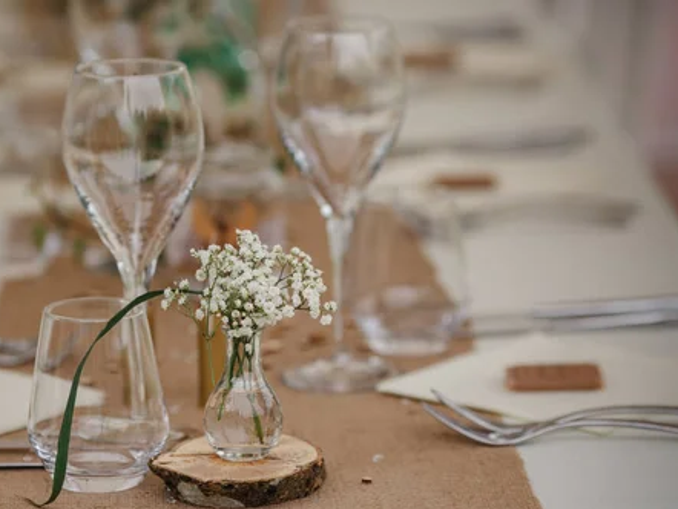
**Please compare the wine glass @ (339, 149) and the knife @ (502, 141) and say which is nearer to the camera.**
Pretty sure it's the wine glass.

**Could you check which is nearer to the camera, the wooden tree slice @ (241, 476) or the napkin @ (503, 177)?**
The wooden tree slice.

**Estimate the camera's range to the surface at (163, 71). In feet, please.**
Close to 4.3 ft.

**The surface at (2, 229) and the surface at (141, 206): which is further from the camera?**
My answer is the surface at (2, 229).

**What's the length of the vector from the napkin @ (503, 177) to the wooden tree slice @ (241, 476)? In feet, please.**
Around 2.5 ft, point to point.

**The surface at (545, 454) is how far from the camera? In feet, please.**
4.1 ft.

